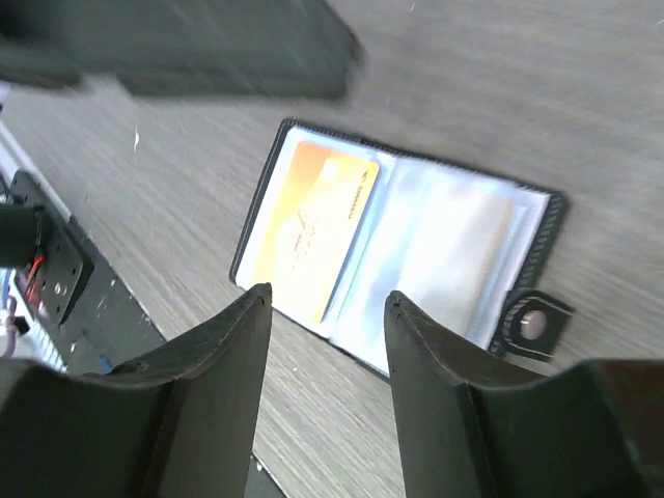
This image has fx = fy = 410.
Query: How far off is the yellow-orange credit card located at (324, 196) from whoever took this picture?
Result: I'd estimate 0.210 m.
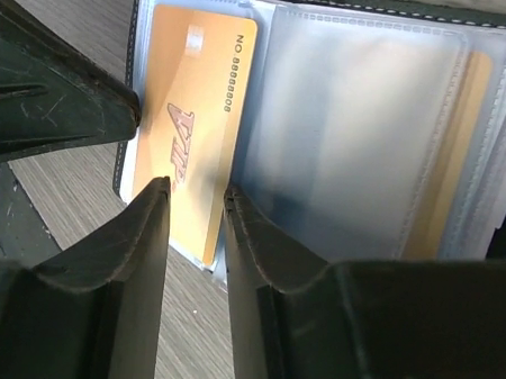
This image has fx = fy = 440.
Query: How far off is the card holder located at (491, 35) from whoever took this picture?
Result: I'd estimate 0.092 m.
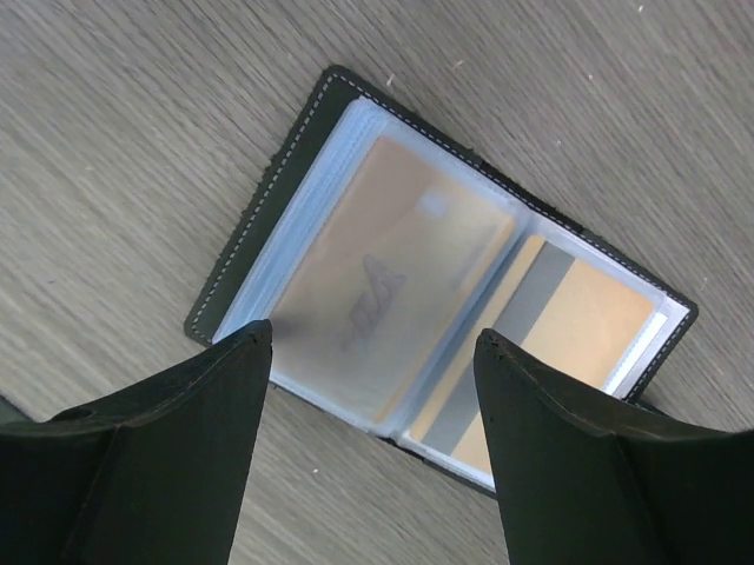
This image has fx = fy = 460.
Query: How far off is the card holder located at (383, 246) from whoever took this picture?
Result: I'd estimate 0.152 m.
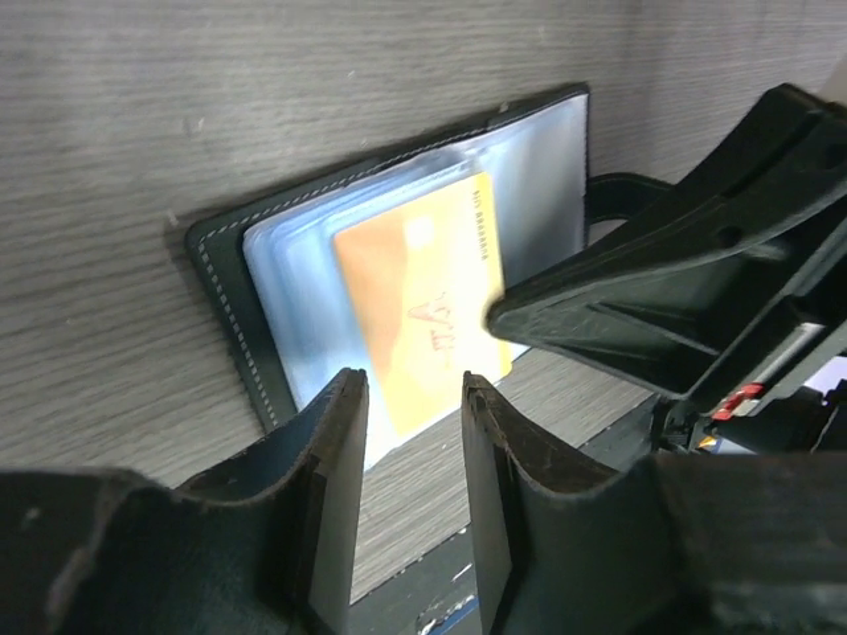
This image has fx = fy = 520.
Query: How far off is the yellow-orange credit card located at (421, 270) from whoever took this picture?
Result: I'd estimate 0.166 m.
